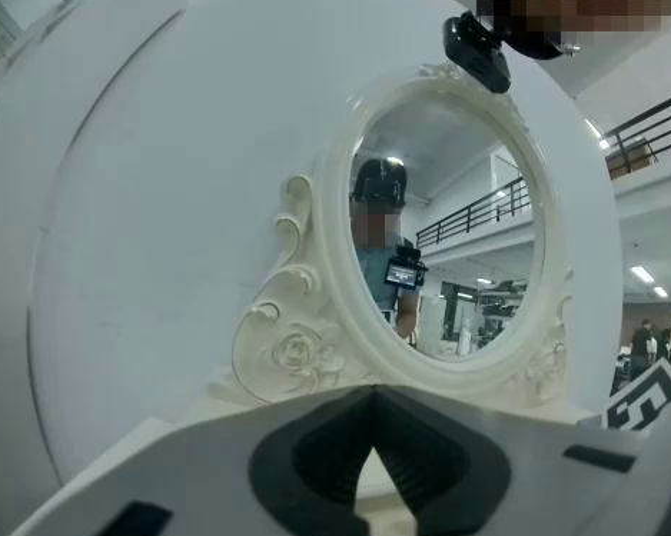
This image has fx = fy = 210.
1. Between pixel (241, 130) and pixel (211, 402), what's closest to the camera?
pixel (211, 402)
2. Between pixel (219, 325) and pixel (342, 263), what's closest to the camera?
pixel (342, 263)
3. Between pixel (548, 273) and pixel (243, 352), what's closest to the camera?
pixel (243, 352)
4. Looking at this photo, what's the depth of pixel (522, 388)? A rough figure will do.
around 28 cm
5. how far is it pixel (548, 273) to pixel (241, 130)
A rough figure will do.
around 68 cm
